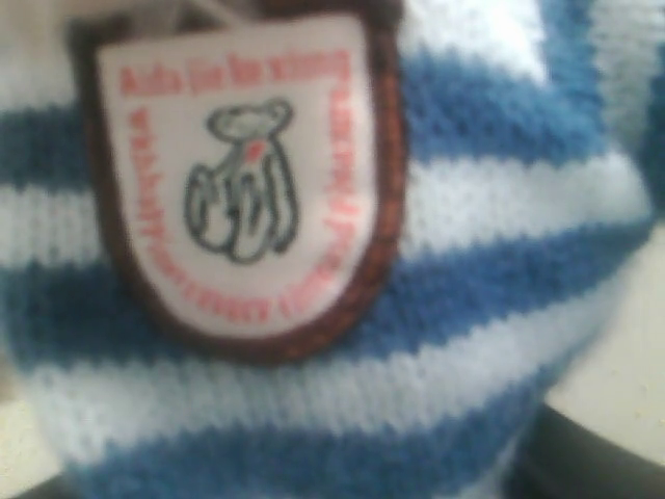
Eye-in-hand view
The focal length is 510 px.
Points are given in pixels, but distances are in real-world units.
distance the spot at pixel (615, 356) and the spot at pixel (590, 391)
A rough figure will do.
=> 2 cm.
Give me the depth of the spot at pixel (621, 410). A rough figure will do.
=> 22 cm.
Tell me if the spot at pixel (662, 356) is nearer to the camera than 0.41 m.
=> Yes.
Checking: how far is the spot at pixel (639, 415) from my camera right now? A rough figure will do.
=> 22 cm.
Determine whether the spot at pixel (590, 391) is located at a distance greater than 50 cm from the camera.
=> No.
